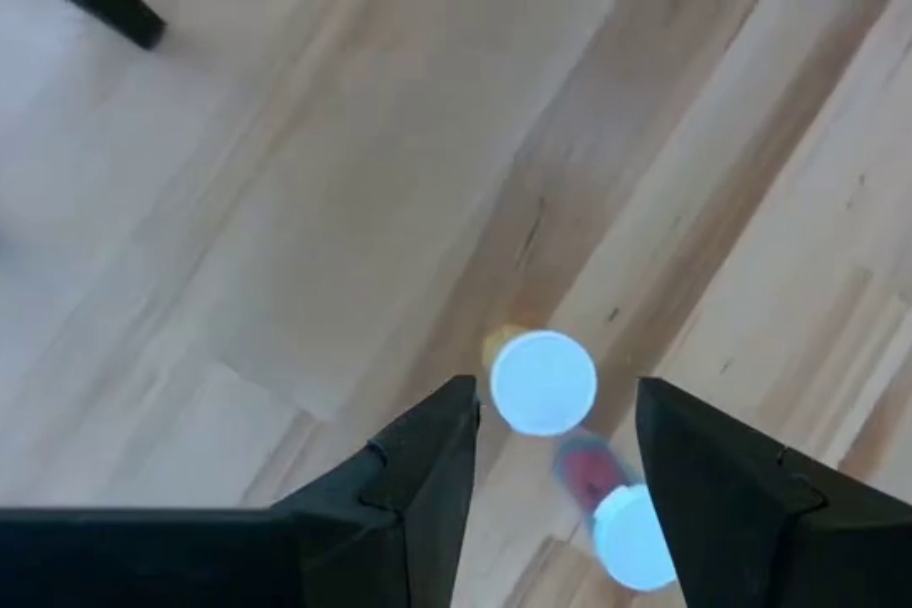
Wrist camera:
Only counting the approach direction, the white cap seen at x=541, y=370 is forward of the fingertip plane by 0.9 in.
